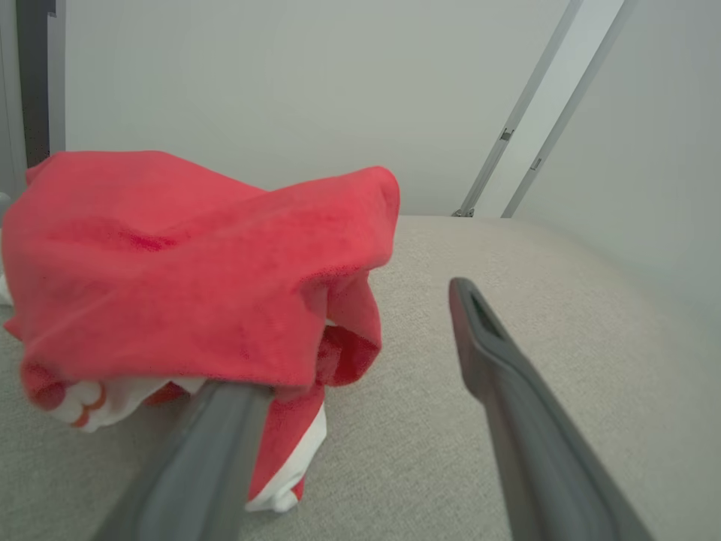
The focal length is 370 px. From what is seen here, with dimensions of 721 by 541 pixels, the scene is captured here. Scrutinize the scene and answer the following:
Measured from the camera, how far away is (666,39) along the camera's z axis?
2.243ft

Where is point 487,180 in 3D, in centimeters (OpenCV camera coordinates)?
(40.7, -28.8, 115.0)

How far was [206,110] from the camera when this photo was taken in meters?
0.584

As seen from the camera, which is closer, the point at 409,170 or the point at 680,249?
the point at 680,249

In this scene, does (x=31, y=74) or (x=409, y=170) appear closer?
(x=31, y=74)

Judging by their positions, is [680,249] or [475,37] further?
[475,37]

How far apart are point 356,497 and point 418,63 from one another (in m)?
0.808

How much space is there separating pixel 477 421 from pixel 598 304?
0.350 metres

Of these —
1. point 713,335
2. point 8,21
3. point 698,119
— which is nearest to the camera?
point 8,21

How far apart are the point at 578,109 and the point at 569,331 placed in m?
0.739

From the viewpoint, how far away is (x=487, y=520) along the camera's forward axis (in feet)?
0.640

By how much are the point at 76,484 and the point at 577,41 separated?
119.3 cm

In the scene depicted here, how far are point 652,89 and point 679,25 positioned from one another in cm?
12.6

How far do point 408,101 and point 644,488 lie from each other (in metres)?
0.782

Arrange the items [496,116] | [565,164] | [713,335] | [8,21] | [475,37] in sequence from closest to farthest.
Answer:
1. [8,21]
2. [713,335]
3. [475,37]
4. [565,164]
5. [496,116]

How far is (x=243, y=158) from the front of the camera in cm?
67.4

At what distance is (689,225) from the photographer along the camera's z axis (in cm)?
68.0

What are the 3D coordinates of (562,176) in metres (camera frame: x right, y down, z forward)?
(0.521, -0.242, 0.911)

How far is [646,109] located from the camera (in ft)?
2.396

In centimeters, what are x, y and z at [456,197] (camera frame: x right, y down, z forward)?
(30.5, -23.5, 115.7)

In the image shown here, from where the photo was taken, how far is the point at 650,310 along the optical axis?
548mm

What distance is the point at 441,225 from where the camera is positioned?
0.544 metres

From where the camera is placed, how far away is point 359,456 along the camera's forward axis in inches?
8.03
